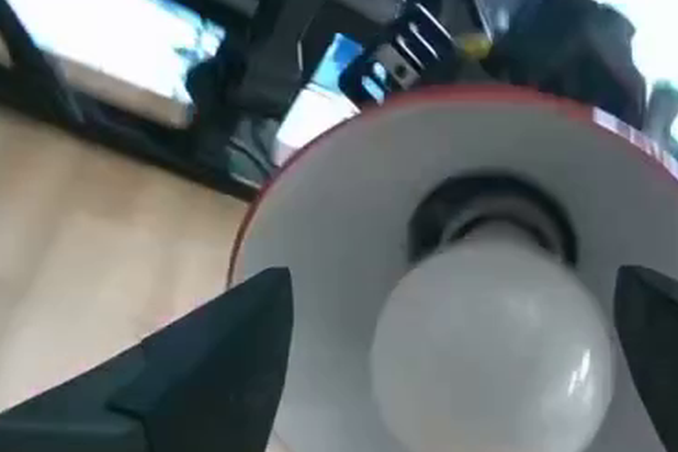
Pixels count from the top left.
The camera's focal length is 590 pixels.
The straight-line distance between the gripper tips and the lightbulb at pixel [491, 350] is 2.9 cm.
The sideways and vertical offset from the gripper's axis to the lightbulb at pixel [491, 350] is 1.0 cm to the right and 2.3 cm down.
